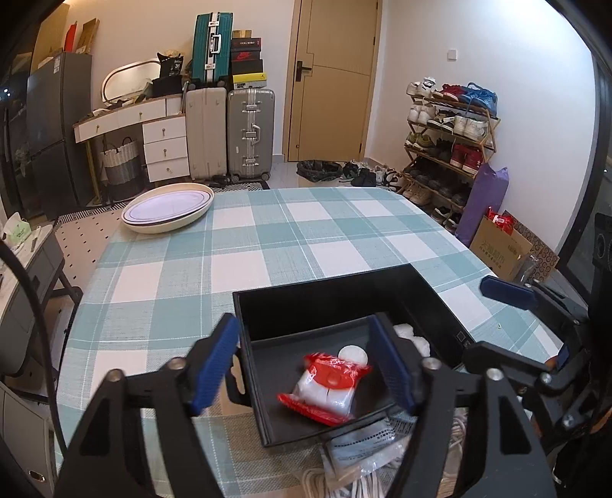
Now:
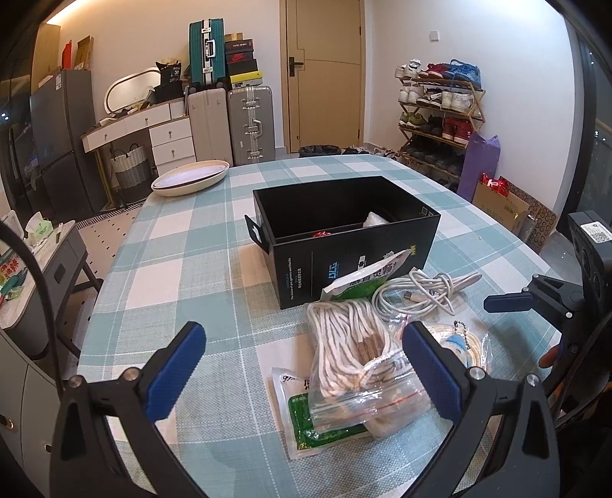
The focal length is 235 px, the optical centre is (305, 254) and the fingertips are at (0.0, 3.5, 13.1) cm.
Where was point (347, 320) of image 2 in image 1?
[349, 493]
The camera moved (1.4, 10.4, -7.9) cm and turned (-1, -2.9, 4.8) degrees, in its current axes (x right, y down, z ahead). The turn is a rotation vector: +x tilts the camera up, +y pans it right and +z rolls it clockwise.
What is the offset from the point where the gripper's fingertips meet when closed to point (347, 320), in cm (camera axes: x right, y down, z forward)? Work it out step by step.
Match in image 1: (349, 493)
Lens distortion: too large to triangulate
Estimated depth ≈ 16.2 cm
Right of the camera ≈ 3.1 cm
Down from the camera ≈ 4.7 cm
From the fingertips = (right, down, depth) − fingertips = (3.1, 4.7, 16.2) − (0.0, 3.5, 13.1) = (3.1, 1.2, 3.1) cm
Between the fingers? no
